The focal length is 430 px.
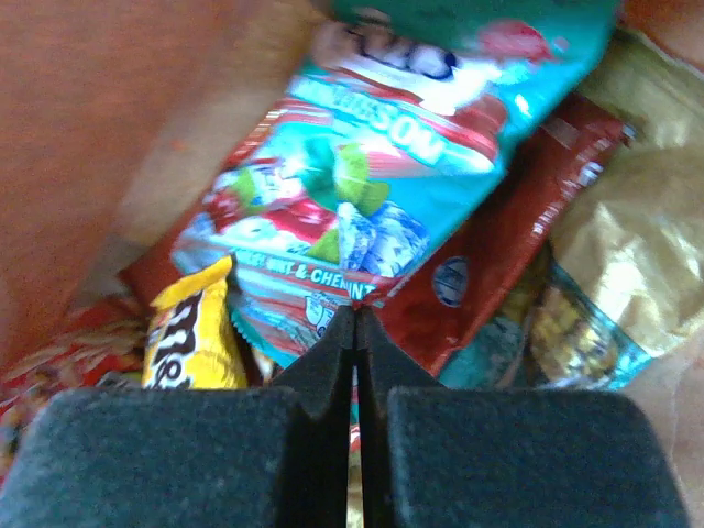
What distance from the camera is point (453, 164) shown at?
0.143 metres

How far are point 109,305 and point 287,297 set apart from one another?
13.0 cm

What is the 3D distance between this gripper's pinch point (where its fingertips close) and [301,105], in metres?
0.085

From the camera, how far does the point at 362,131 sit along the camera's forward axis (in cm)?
15.6

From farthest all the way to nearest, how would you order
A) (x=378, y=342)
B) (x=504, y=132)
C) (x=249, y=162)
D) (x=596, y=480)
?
(x=249, y=162), (x=504, y=132), (x=378, y=342), (x=596, y=480)

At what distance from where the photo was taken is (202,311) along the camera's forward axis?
18.4cm

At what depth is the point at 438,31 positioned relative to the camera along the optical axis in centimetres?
14.8

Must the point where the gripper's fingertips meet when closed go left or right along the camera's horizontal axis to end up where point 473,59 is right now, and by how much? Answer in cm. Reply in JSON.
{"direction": "right", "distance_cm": 4.0}

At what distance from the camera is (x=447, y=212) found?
5.68 inches

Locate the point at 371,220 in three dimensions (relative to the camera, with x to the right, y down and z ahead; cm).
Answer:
(0.4, -1.7, 15.0)

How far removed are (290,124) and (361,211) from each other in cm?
5.0

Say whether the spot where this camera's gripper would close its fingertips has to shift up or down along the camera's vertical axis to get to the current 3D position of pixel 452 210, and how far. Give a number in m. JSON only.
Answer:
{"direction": "up", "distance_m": 0.036}

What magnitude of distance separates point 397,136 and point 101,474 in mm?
138

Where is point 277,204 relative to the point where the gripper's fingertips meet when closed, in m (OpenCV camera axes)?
(-0.031, -0.042, 0.022)

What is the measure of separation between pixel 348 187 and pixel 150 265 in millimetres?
127

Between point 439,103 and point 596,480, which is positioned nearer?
point 596,480

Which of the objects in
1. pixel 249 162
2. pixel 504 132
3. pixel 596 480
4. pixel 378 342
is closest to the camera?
pixel 596 480

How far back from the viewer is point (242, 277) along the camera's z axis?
0.175 m

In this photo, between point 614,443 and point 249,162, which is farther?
point 249,162

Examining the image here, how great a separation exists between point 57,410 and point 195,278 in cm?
16.2

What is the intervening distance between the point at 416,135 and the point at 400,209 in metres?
0.026

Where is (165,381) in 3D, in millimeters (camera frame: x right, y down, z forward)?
(-84, 48, 186)

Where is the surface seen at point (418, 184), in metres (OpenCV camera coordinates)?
(0.020, -0.029, 0.148)

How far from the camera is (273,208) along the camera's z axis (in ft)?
0.565

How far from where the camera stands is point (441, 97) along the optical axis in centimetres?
14.7

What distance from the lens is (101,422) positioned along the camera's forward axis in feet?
0.109

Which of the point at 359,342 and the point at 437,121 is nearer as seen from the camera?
the point at 359,342
